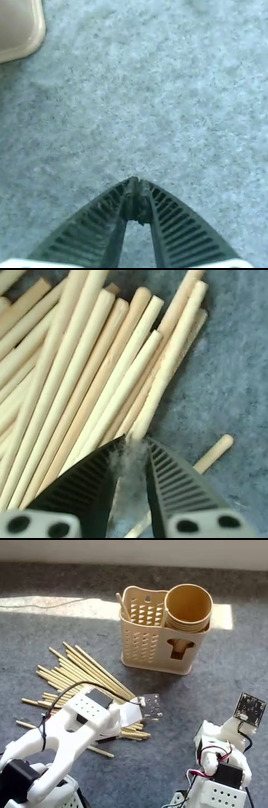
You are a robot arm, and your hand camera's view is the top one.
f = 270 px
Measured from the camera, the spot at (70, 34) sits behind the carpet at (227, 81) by 1 inch.
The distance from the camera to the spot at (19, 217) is 6 inches.
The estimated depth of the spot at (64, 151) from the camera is 6 inches.
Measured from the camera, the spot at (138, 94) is 6 inches away.
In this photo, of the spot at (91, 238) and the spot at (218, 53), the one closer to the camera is the spot at (91, 238).
